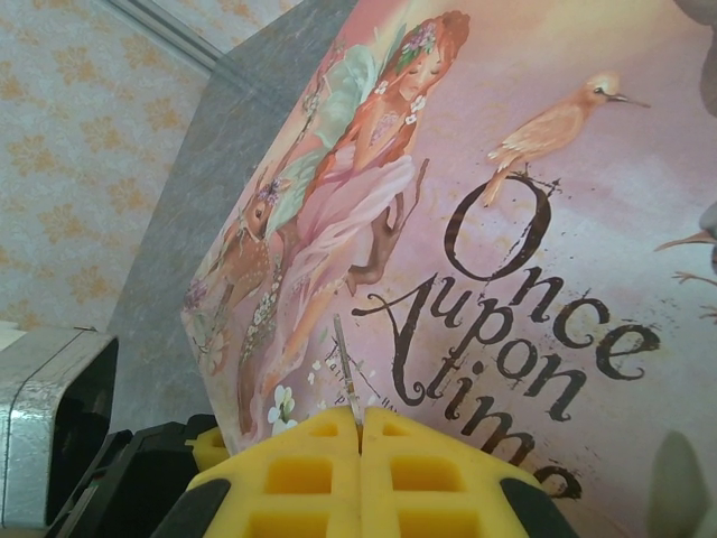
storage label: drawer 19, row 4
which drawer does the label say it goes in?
drawer 19

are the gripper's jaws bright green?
no, they're yellow

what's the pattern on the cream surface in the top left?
orange-tan flowers

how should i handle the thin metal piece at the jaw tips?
grip it gently so it doesn't bend or slip

Depth of the point at (348, 382) minus depth of the surface at (428, 446)? [meters] Use a full sentence.
How much farther the point at (348, 382) is than the surface at (428, 446) from the camera: 0.044 m.

